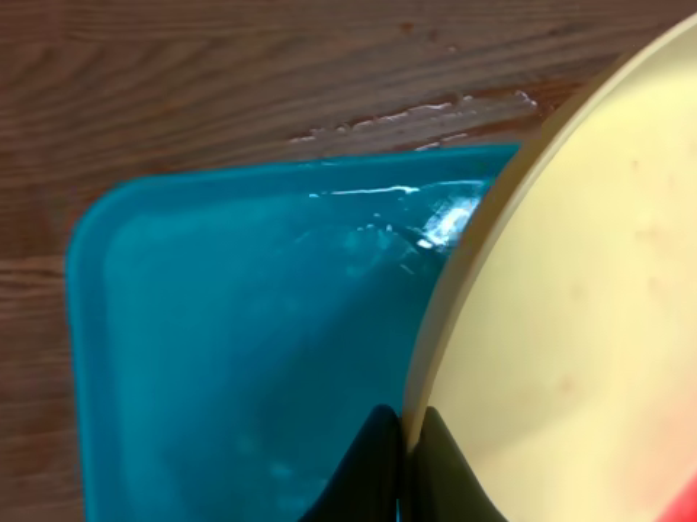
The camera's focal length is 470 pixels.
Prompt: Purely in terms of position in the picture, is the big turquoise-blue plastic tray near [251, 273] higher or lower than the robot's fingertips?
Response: Higher

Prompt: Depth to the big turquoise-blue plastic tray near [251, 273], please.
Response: 10.7 inches

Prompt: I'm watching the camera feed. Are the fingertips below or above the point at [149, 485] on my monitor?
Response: Above

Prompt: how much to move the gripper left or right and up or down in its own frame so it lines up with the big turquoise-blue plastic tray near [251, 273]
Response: Left 3.5 inches; down 2.1 inches

